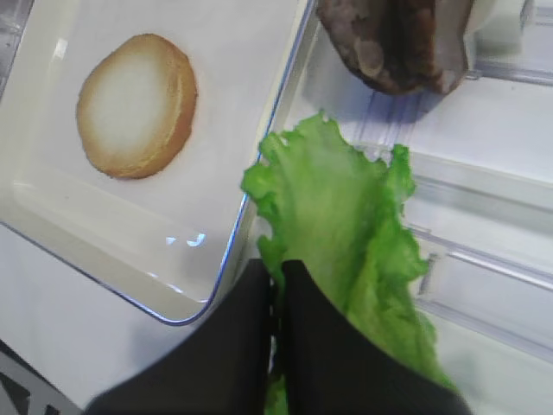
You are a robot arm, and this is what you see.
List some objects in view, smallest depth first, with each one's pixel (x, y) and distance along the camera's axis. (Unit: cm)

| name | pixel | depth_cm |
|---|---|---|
| brown meat piece | [395, 47] | 16.1 |
| clear plastic container | [480, 208] | 19.3 |
| white tray | [166, 243] | 27.3 |
| round bread bun | [135, 111] | 27.7 |
| clear plastic container | [14, 14] | 39.1 |

